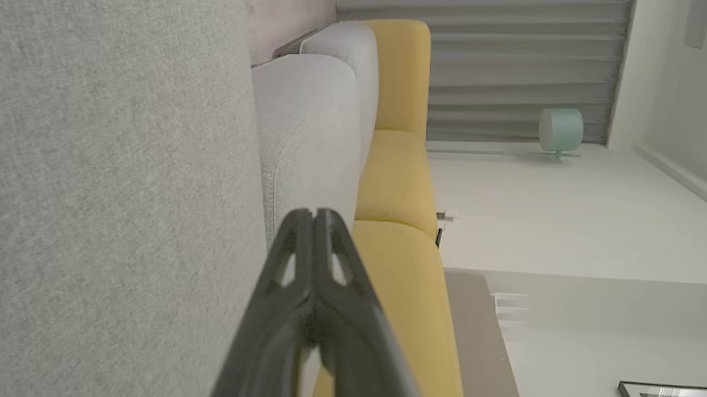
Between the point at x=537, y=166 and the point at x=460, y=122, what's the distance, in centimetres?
roughly 70.0 centimetres
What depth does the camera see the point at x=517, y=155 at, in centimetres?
Its depth is about 346.4 centimetres.
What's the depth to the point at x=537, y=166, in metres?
Somewhere near 3.272 metres.
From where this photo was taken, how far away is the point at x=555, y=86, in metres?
The point at x=555, y=86 sits about 3.561 metres away.
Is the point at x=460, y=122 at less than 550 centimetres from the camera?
Yes.
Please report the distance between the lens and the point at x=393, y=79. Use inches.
Looks like 109.4 inches.
